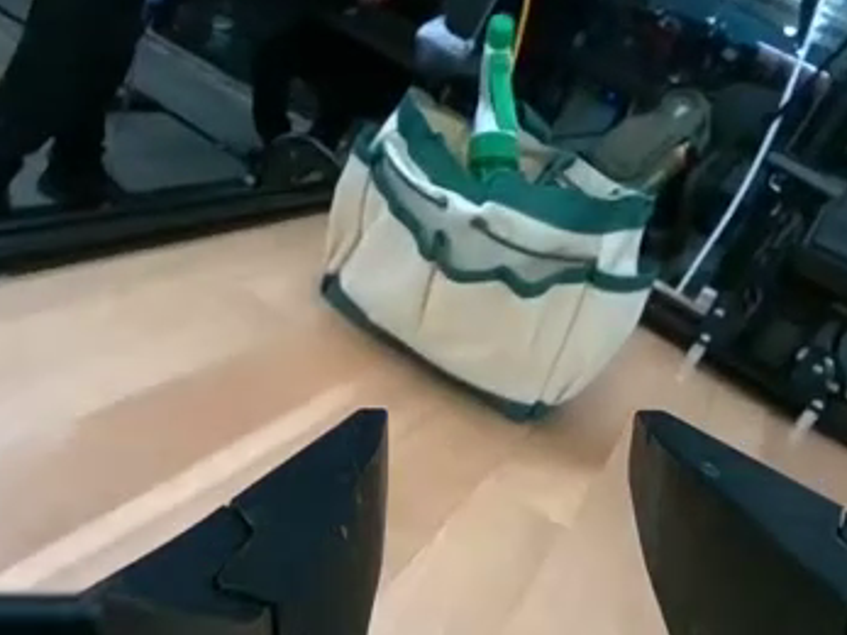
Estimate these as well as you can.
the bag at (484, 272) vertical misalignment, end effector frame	67 millimetres down.
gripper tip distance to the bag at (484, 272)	298 millimetres.
